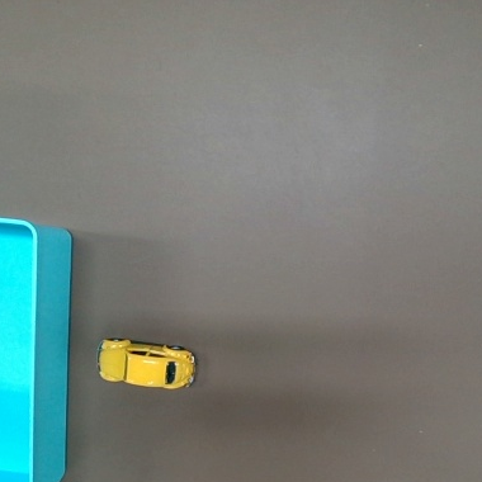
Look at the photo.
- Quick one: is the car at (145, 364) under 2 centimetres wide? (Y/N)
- N
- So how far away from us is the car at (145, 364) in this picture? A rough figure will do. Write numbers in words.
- Fifty-four centimetres
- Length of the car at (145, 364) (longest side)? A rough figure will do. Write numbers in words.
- Eleven centimetres
